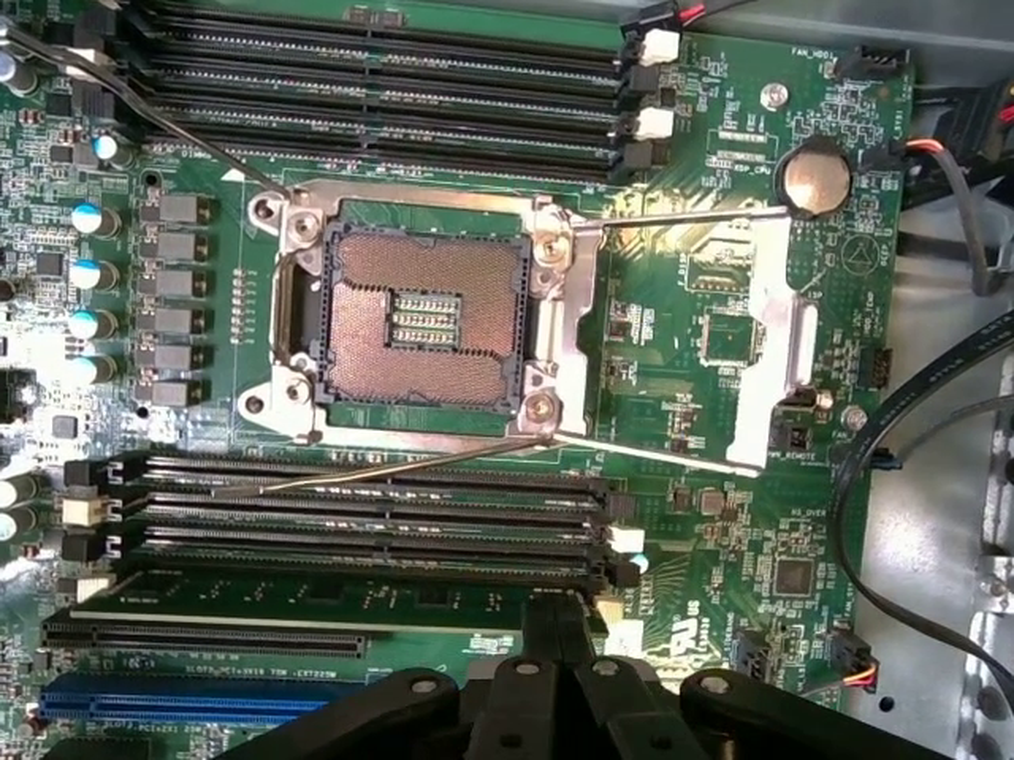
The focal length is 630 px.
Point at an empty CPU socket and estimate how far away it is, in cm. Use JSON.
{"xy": [422, 315], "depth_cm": 18.2}
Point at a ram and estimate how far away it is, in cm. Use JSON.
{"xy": [317, 599], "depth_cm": 16.8}
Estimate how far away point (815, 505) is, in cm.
19.6
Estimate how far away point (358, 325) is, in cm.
18.0
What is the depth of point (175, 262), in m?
0.176
